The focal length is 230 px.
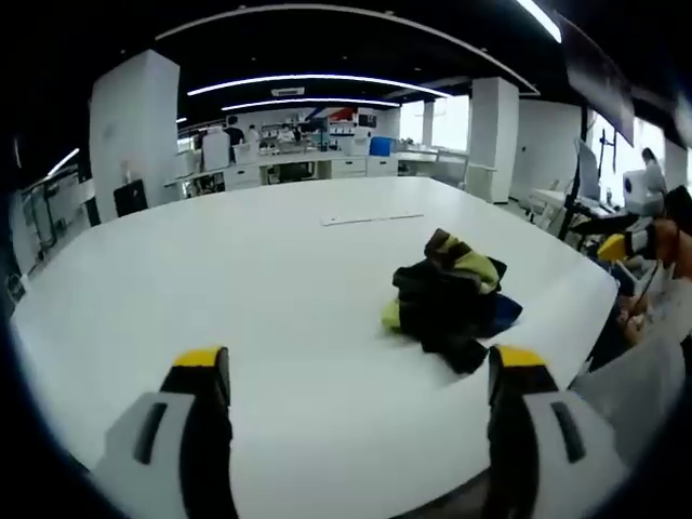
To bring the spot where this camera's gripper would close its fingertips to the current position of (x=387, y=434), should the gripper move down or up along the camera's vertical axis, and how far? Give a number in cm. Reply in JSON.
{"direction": "down", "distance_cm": 11.5}

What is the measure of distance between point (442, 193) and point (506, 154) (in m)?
4.002

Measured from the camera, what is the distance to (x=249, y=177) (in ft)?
6.879

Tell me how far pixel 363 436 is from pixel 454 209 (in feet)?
2.508

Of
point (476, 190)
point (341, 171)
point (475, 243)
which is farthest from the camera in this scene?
point (476, 190)

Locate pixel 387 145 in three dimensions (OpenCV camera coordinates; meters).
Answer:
(0.391, -1.355, 2.603)

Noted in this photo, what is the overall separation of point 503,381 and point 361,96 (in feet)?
25.769

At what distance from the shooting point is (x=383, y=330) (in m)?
0.280

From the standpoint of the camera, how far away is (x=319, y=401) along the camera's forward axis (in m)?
0.191

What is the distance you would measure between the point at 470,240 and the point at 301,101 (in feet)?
23.940

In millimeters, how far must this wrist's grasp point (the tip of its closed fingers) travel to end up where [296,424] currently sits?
129

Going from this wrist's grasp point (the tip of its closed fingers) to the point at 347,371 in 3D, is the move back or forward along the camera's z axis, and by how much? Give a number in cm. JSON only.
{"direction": "forward", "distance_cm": 10.2}

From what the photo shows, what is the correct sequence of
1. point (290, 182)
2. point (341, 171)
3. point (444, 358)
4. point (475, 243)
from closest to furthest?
1. point (444, 358)
2. point (475, 243)
3. point (341, 171)
4. point (290, 182)

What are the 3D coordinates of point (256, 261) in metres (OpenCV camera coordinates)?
(-0.196, 0.014, 0.421)

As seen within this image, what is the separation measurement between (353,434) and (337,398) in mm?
43

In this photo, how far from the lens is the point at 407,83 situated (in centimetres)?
457.9

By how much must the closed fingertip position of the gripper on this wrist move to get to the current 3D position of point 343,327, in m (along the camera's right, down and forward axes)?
(-0.014, 0.044, 0.160)

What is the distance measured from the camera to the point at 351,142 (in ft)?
7.973

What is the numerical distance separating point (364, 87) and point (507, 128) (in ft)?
14.293

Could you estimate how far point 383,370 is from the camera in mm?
226

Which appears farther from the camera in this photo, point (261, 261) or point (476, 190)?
point (476, 190)

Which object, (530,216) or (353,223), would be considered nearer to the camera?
(353,223)

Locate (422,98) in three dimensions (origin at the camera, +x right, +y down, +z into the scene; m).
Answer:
(2.088, -4.914, 5.795)

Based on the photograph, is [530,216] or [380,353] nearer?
[380,353]

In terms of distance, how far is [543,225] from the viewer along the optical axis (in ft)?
6.179

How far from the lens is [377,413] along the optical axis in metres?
0.181

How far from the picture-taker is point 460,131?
489.5 cm
